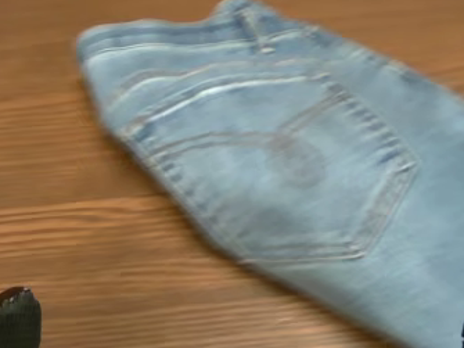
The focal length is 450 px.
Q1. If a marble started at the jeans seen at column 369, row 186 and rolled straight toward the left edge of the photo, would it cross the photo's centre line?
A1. Yes

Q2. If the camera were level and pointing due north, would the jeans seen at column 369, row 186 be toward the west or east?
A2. East

